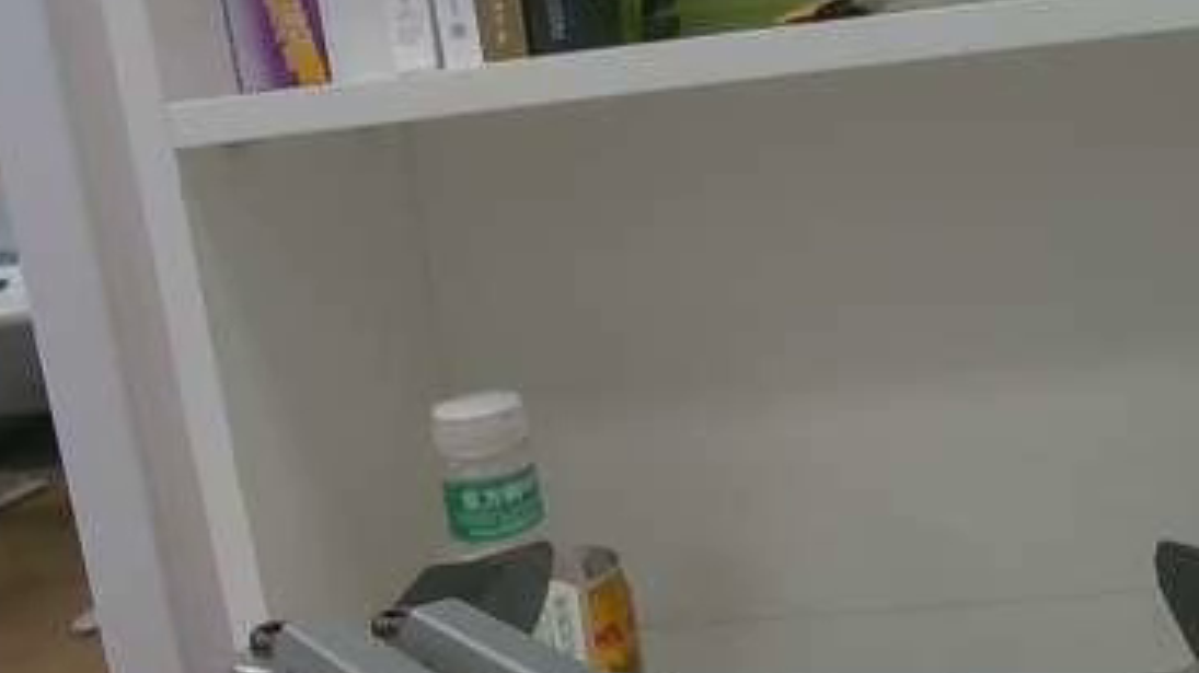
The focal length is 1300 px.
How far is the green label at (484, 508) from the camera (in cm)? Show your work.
True size ≈ 4.0 cm
Edges: (447, 515), (540, 499)
Size in pixels = √((540 − 447)² + (515 − 499)²) = 94 px
Distance = focal length × true size / size in pixels = 1300 × 4.0 / 94 = 55.3 cm
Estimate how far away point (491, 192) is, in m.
0.755
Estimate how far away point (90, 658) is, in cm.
271.1
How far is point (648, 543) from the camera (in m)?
0.785
